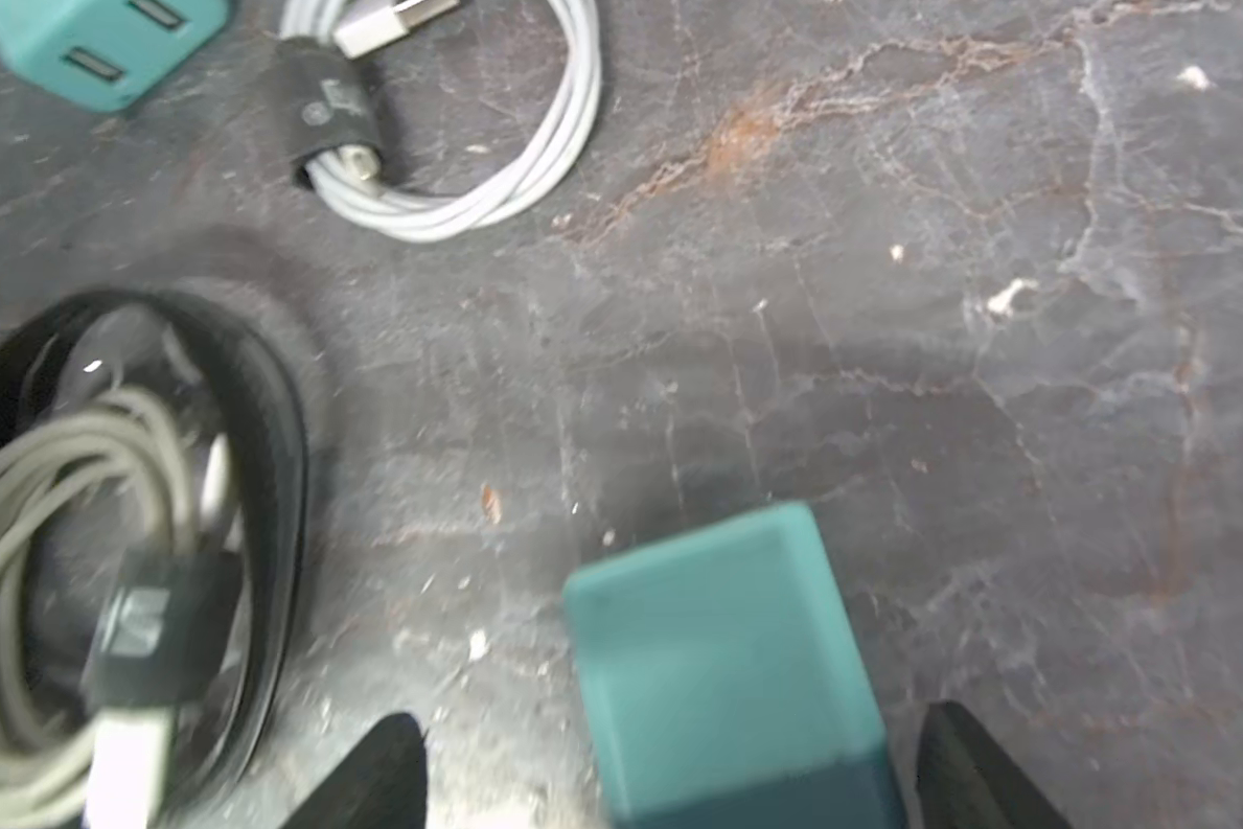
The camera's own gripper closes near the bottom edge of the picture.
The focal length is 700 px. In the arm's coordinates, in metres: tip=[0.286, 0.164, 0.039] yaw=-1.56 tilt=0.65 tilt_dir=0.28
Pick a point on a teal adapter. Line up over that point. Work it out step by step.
Teal adapter: at (728, 696)
Going straight down, the gripper lands at: (672, 758)
Error right in the image ≈ 0.008 m
Error up in the image ≈ 0.009 m
Image right, in the arm's axes = (cos(yaw), sin(yaw)) = (cos(-1.56), sin(-1.56)) = (0.011, -1.000)
Image up, in the arm's axes = (-sin(yaw), cos(yaw)) = (1.000, 0.011)
Move = error right · image right + error up · image up = 0.008 · (0.011, -1.000) + 0.009 · (1.000, 0.011) = (0.009, -0.008) m
Goal = tip + move = (0.286, 0.164) + (0.009, -0.008) = (0.295, 0.156) m
Distance to move = √(0.009² + (-0.008)²) = 0.012 m
Lined up already (within 0.02 m)? 0.012 < 0.02, so yes
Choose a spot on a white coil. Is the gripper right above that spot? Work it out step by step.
White coil: at (574, 89)
Going straight down, the gripper lands at: (672, 758)
Error right in the image ≈ -0.023 m
Error up in the image ≈ 0.106 m
Image right, in the arm's axes = (cos(yaw), sin(yaw)) = (cos(-1.56), sin(-1.56)) = (0.011, -1.000)
Image up, in the arm's axes = (-sin(yaw), cos(yaw)) = (1.000, 0.011)
Move = error right · image right + error up · image up = -0.023 · (0.011, -1.000) + 0.106 · (1.000, 0.011) = (0.106, 0.024) m
Goal = tip + move = (0.286, 0.164) + (0.106, 0.024) = (0.392, 0.188) m
Distance to move = √(0.106² + 0.024²) = 0.109 m
Lined up (within 0.02 m)? 0.109 ≥ 0.02, so no
